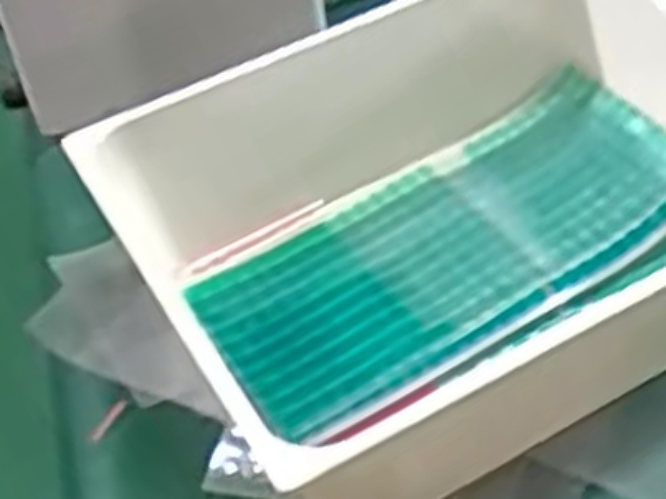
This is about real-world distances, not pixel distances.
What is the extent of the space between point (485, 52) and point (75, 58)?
0.936ft

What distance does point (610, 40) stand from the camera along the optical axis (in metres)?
0.748

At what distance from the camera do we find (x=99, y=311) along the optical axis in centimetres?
72.4

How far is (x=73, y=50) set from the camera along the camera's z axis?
2.739ft

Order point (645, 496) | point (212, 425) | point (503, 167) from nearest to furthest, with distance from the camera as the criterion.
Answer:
point (645, 496) < point (212, 425) < point (503, 167)

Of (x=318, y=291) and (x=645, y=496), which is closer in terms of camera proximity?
(x=645, y=496)

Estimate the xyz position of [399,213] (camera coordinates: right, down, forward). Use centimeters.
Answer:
(4.3, -2.3, 73.9)

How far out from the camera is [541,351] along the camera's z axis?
0.526 m

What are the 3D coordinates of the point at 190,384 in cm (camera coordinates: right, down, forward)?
(-8.1, 7.8, 67.8)

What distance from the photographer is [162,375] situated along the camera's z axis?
68.7cm

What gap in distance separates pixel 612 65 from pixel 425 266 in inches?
7.42

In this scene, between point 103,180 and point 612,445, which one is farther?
point 103,180

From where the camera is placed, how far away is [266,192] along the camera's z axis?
761 mm

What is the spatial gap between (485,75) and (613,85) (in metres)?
0.092

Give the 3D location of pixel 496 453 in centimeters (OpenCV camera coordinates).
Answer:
(8.8, 11.1, 61.2)

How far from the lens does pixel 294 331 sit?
0.690 metres

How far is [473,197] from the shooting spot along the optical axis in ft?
2.447

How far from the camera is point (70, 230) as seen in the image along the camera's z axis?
88.7 centimetres

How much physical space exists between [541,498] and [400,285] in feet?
0.555

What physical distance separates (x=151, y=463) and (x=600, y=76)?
386 mm

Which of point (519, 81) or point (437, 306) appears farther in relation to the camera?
point (519, 81)

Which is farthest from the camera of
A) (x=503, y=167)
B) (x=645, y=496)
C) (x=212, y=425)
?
(x=503, y=167)

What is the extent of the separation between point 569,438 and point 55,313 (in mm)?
323
